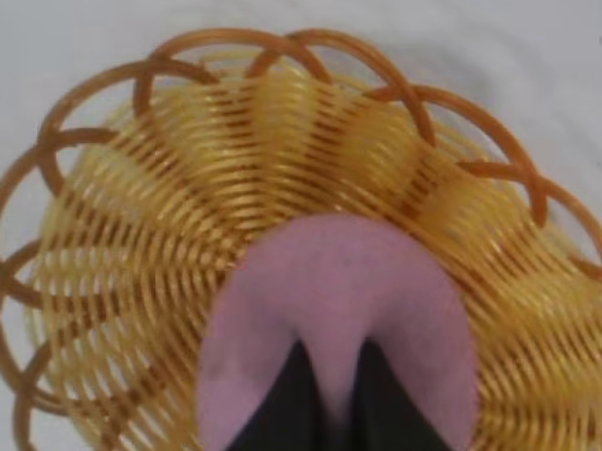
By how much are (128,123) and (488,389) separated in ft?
0.347

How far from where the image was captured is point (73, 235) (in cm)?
16.4

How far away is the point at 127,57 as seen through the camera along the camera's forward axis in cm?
18.4

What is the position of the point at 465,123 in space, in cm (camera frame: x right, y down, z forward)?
(4.2, -2.6, 17.8)

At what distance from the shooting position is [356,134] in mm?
152

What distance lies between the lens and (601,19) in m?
0.173

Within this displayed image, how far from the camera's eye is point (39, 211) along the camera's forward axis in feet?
0.621

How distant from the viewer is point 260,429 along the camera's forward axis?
9.2 cm

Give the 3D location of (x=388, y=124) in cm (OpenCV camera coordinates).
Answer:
(1.8, -2.1, 14.6)

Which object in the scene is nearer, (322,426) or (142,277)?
(322,426)

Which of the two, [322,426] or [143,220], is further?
[143,220]

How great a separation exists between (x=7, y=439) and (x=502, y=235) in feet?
0.466

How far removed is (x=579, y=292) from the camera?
0.150m

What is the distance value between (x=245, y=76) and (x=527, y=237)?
0.227 ft

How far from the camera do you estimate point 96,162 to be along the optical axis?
0.529 ft

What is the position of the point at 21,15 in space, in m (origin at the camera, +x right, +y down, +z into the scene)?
(-0.071, -0.054, 0.185)

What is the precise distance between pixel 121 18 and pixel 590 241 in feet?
0.435

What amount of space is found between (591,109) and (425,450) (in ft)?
0.396

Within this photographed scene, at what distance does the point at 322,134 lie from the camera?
0.514 feet

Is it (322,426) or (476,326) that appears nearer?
(322,426)
